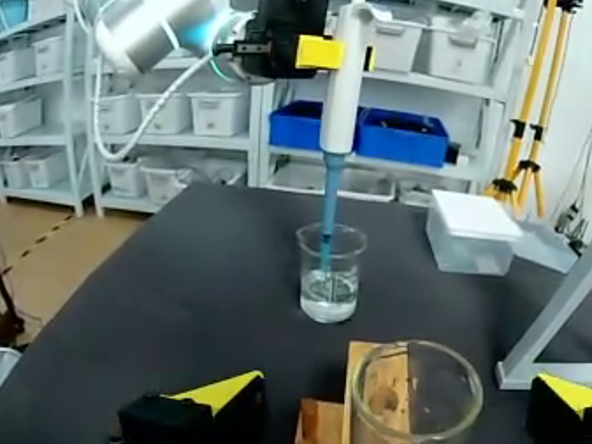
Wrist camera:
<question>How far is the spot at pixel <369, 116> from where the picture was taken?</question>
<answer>around 81.7 inches</answer>
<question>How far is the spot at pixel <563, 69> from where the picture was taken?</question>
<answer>around 67.5 inches</answer>
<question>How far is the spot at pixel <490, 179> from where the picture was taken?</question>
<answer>around 64.5 inches</answer>
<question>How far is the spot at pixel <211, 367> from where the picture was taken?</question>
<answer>around 12.1 inches</answer>
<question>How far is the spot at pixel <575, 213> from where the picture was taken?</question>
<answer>around 77.4 inches</answer>
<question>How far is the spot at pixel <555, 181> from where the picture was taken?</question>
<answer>around 79.4 inches</answer>
